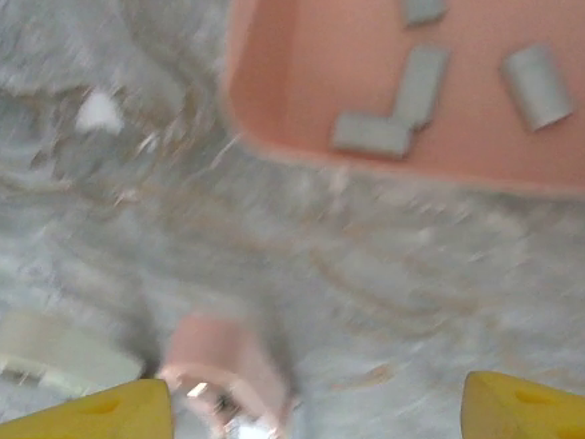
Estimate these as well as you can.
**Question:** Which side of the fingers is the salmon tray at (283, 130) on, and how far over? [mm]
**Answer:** Left: 11 mm.

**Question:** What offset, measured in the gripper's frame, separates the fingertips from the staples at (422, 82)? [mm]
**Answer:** Right: 38 mm / up: 33 mm / forward: 111 mm.

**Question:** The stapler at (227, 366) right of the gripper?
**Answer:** No.

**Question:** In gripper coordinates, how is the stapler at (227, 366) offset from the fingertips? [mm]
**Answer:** Left: 22 mm / down: 23 mm / forward: 34 mm.

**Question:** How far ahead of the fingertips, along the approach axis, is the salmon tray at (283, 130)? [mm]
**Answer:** ~117 mm.

